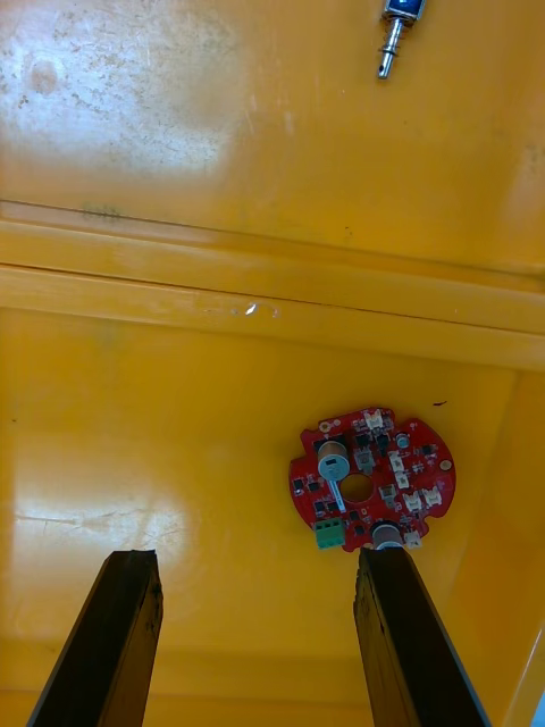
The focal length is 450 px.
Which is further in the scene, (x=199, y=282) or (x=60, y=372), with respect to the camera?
(x=60, y=372)

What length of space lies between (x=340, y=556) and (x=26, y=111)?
29.0 centimetres

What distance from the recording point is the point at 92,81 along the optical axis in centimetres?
19.7

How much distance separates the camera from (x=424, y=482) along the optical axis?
0.244 m

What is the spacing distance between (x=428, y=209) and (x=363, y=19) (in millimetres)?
89

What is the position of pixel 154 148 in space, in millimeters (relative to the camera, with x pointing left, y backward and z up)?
(50, -206, 95)

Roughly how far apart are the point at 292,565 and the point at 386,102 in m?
0.259

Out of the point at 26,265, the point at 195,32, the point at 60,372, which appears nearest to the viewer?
the point at 26,265

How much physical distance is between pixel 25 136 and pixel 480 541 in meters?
0.327

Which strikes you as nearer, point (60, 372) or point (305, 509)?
point (60, 372)

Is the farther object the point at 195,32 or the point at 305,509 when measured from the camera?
the point at 305,509

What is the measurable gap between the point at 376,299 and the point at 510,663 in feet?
0.708

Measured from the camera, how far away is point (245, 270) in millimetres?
159

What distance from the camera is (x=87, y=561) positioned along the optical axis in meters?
0.267

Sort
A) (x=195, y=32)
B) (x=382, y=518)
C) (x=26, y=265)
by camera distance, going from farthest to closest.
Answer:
(x=382, y=518) → (x=195, y=32) → (x=26, y=265)

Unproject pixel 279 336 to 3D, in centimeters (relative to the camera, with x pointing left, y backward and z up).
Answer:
(-0.7, -16.7, 0.6)

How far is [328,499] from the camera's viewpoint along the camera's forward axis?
256 mm

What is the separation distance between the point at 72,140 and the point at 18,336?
0.326ft

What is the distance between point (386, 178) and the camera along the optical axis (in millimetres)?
215

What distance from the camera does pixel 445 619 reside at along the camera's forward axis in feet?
0.951

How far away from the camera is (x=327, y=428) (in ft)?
0.792

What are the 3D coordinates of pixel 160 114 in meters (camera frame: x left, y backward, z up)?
(0.046, -0.202, 0.109)

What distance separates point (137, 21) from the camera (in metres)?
0.191
